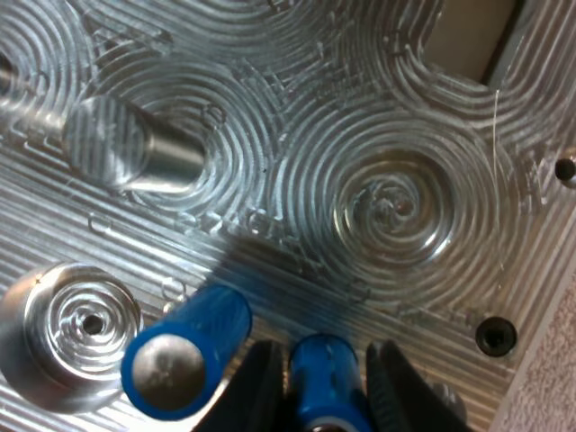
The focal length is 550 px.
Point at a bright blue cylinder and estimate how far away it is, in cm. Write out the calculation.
Location: (214, 319)
Endpoints: (164, 317), (216, 388)
Size in pixels = sqrt((216 - 164)^2 + (388 - 317)^2) = 88 px
True size ≈ 1.7 cm
Depth = focal length * true size / size in pixels = 550 * 1.7 / 88 = 10.6 cm
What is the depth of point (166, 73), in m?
0.144
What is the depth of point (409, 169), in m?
0.144
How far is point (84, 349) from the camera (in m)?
0.153
